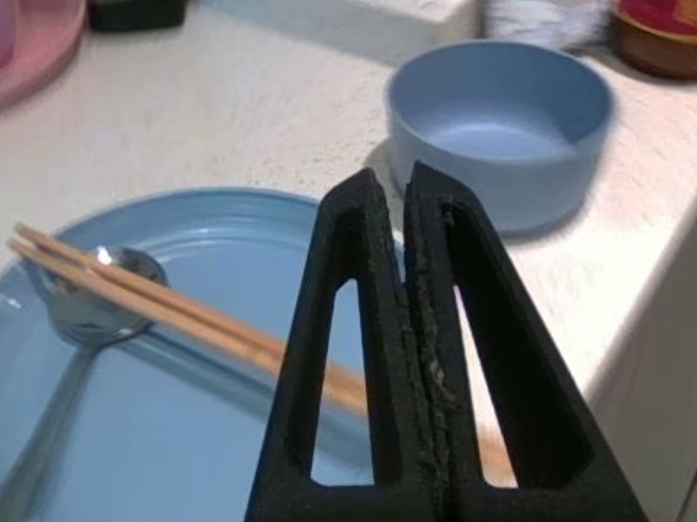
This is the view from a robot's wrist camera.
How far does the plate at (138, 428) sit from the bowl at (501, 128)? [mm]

roughly 252mm

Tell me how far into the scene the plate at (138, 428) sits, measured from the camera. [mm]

362mm, roughly.

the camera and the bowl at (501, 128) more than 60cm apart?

No.

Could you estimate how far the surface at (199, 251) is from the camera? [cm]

Estimated at 43.0cm.

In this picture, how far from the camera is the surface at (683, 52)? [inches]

Around 21.2in.

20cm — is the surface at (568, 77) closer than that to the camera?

No.

